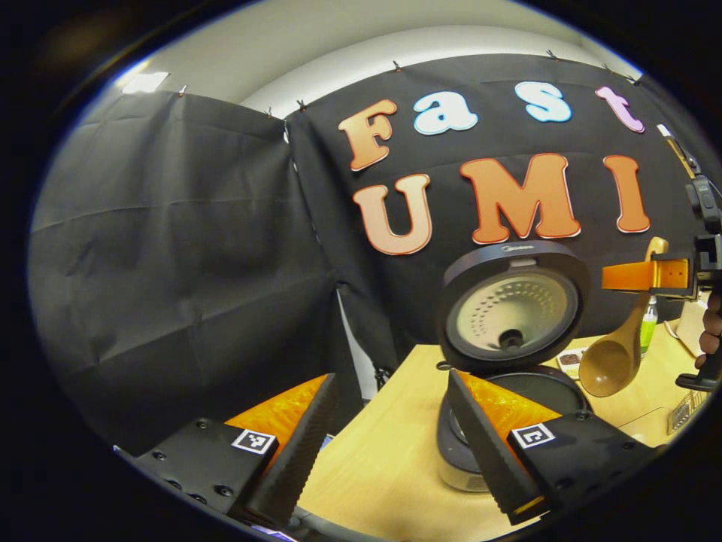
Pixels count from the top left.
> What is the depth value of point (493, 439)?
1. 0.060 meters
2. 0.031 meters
1. 0.060 meters
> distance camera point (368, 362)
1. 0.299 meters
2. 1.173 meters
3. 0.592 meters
2. 1.173 meters
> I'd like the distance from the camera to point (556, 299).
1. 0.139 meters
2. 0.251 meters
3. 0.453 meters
2. 0.251 meters
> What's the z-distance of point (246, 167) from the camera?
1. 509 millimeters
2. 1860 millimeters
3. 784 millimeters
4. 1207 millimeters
3. 784 millimeters
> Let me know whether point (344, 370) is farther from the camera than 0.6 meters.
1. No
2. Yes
2. Yes
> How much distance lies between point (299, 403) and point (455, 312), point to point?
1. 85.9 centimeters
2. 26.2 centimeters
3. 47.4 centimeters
2. 26.2 centimeters
